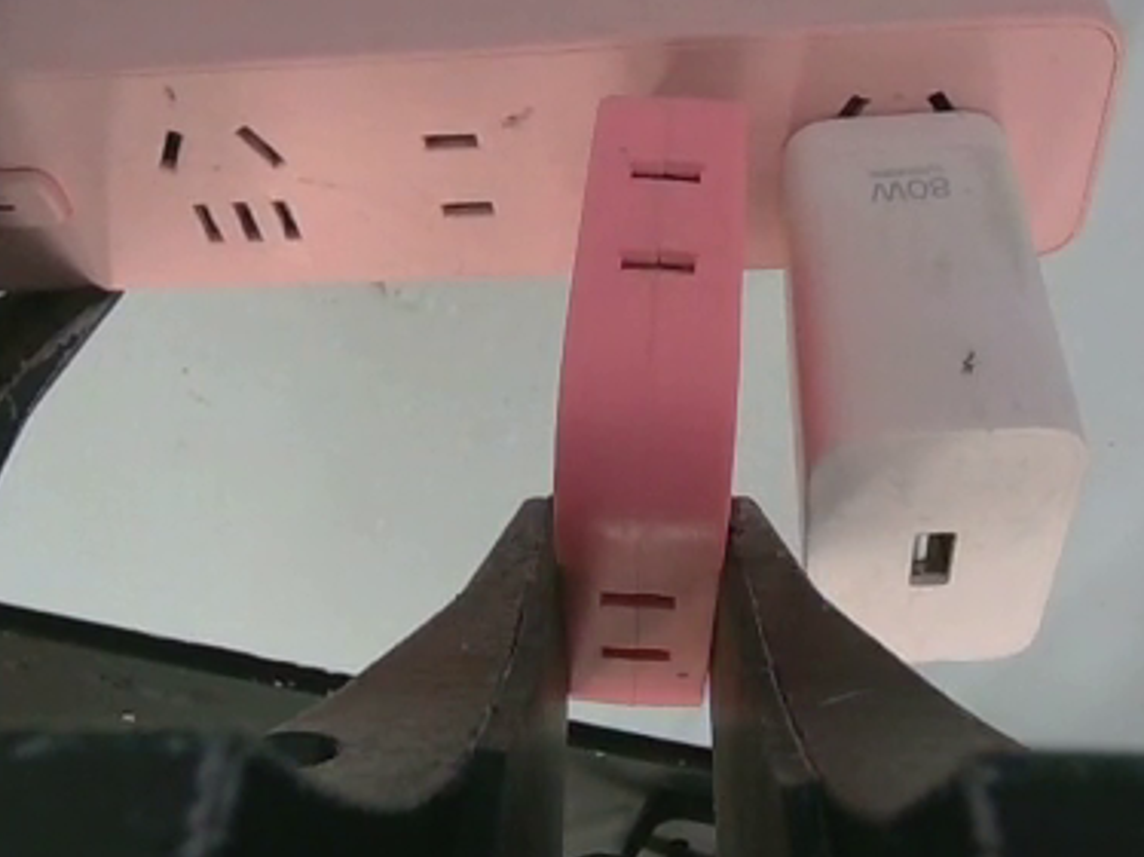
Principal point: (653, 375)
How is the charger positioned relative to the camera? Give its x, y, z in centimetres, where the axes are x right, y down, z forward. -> [3.2, 0.2, 13.8]
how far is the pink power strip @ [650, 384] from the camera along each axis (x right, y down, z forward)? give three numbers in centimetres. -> [0.0, 0.1, 11.8]
